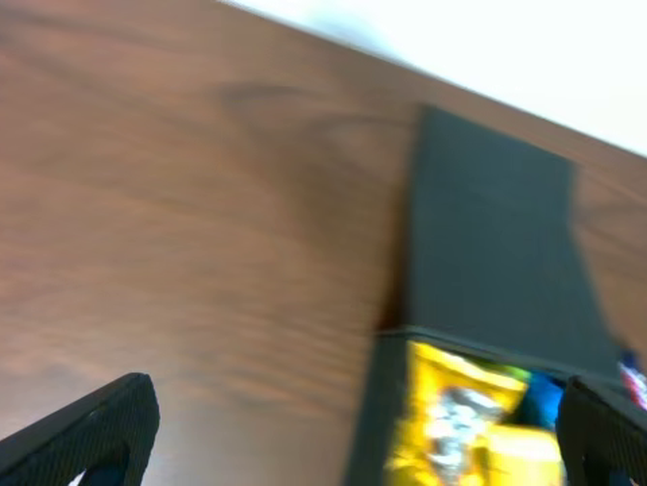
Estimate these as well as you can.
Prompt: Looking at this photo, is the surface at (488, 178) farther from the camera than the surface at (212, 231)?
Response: yes

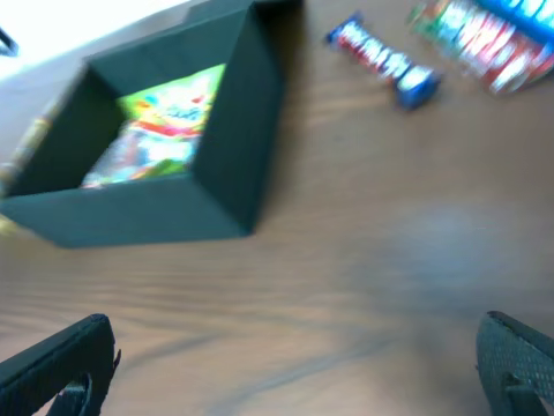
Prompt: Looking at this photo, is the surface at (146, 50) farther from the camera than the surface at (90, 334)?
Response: yes

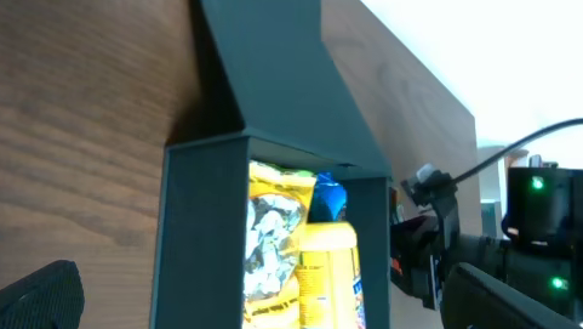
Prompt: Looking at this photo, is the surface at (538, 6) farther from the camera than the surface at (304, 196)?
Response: yes

